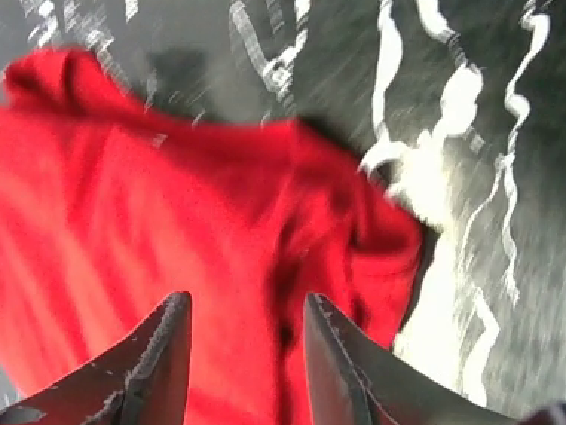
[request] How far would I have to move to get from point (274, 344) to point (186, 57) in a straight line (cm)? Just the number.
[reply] 13.0
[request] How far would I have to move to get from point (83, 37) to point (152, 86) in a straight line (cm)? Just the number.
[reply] 5.4
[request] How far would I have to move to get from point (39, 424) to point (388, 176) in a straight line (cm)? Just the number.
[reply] 16.7
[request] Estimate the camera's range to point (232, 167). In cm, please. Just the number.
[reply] 22.6
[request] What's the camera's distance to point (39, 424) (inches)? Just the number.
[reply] 2.6
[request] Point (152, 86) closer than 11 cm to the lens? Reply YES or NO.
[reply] NO
